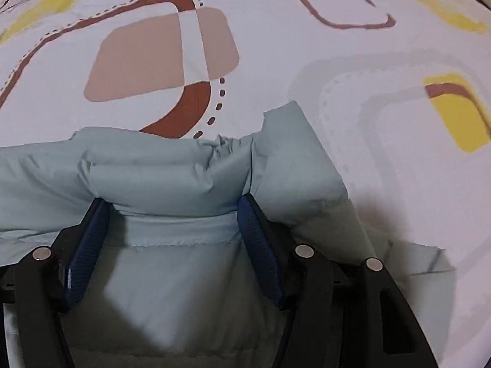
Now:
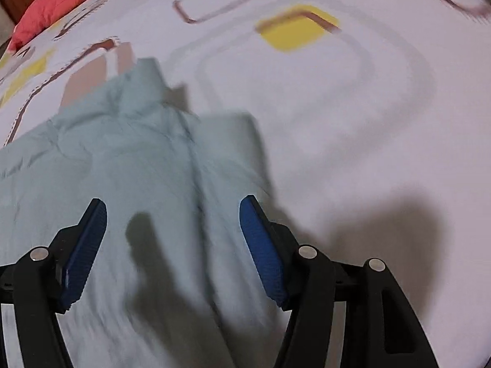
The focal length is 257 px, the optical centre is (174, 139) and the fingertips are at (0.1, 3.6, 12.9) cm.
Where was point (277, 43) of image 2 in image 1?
[453, 129]
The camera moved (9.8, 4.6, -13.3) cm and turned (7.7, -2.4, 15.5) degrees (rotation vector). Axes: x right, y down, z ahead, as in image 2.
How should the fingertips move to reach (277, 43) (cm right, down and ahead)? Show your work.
Same point in image 1: (453, 129)
Lens distortion: too large to triangulate
Estimated depth ≈ 23.3 cm
Right of the camera ≈ 10.5 cm
Down from the camera ≈ -9.7 cm
From the fingertips = (right, down, depth) - fingertips = (10.5, -9.7, 23.3) - (0.1, 3.6, 12.9) = (10.4, -13.3, 10.4) cm
Between the fingers? no
